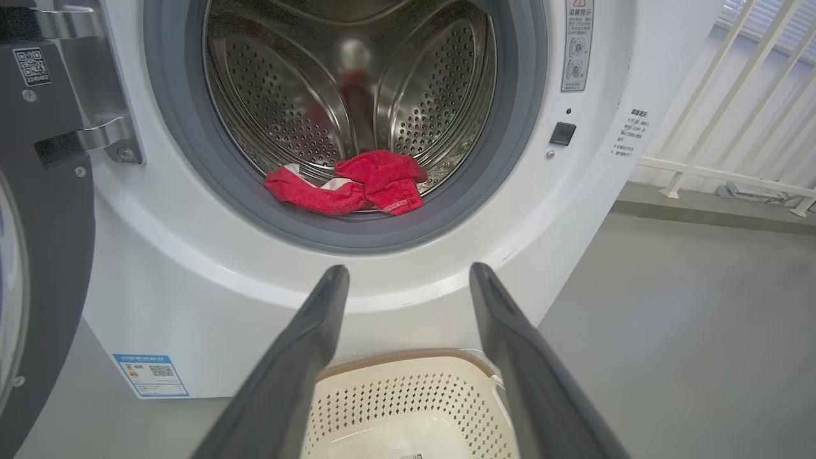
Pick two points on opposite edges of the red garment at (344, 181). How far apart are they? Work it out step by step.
Real size ≈ 17.8 cm
Edge pixels: (266, 181), (415, 182)
Size in pixels = √((415 - 266)² + (182 - 181)²) = 149 px
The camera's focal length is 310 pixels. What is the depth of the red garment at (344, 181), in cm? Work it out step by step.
Depth = focal length · real size / size in pixels = 310 · 17.8 / 149 = 37.0 cm
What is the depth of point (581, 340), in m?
0.74
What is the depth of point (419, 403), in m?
0.52
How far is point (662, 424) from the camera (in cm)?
59.6
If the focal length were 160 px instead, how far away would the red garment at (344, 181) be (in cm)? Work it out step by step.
Depth = focal length · real size / size in pixels = 160 · 17.8 / 149 = 19.1 cm
